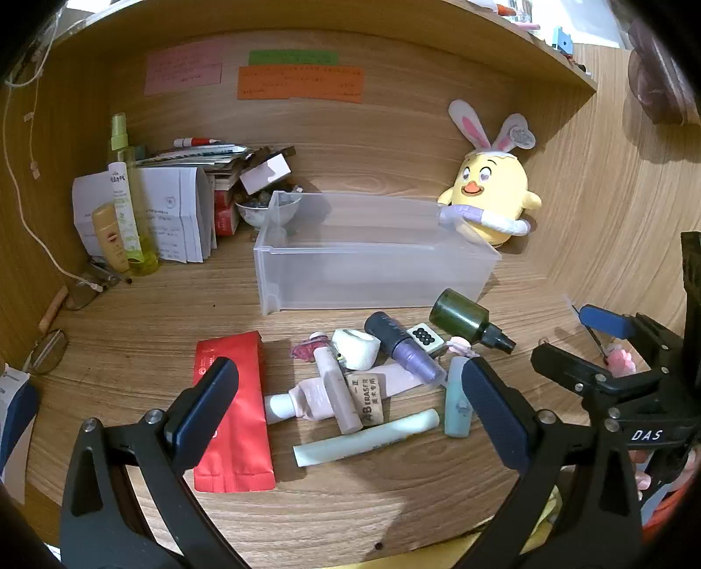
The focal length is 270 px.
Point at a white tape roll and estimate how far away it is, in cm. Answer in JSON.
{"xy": [356, 348], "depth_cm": 20.2}
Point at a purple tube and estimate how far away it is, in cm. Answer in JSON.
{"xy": [405, 350], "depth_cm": 21.2}
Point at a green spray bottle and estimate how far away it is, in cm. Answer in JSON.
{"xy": [467, 319], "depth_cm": 24.5}
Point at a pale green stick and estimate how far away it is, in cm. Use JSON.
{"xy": [366, 440], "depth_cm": 15.9}
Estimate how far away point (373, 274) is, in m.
0.26
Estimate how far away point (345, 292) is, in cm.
27.1
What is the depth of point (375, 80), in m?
0.36
